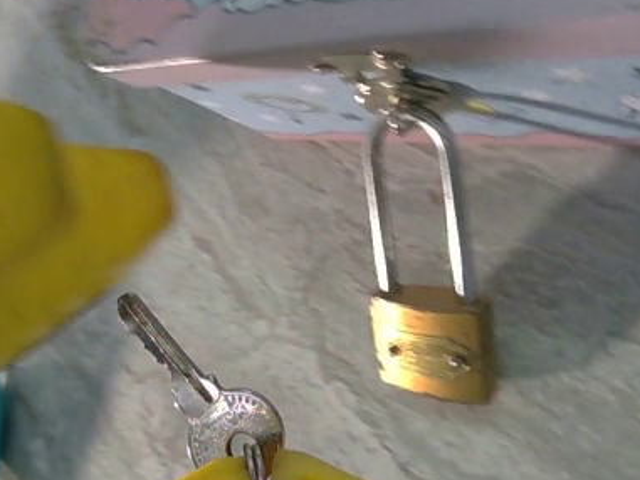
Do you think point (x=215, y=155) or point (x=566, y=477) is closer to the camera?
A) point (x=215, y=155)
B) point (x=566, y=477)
B
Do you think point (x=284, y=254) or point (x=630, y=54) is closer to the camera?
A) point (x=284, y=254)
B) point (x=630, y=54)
B
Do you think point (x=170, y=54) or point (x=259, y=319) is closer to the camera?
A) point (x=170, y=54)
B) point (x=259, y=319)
A
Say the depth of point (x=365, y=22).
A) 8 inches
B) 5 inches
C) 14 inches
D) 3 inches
B
